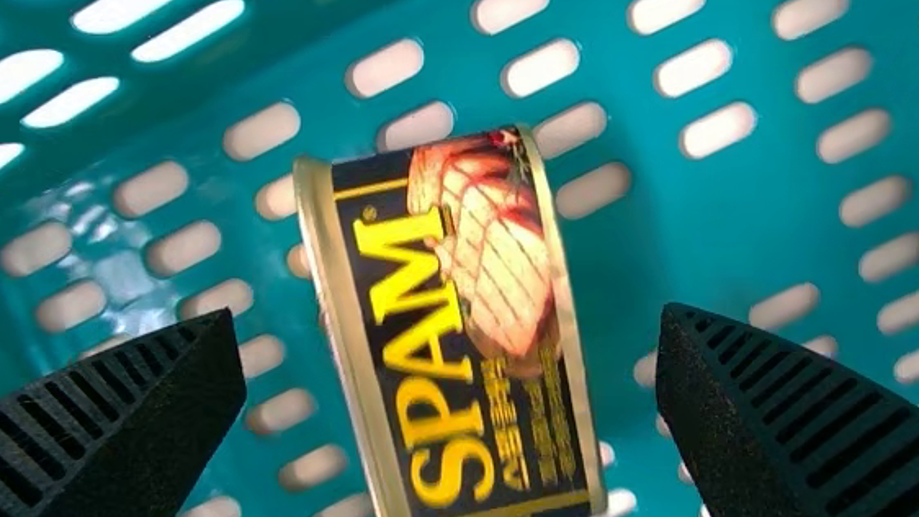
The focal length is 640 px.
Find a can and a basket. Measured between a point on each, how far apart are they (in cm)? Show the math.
Can: at (434, 247), depth ≈ 12.9 cm
Basket: at (772, 121), depth ≈ 17.7 cm
Gap across the image ≈ 9.9 cm
Depth gap = 17.7 - 12.9 = 4.8 cm
Distance = √(gap across the image² + depth gap²) = √(9.9² + 4.8²) = 11.0 cm
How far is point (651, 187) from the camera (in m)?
0.180
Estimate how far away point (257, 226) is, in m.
0.178
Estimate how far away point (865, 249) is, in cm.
18.6
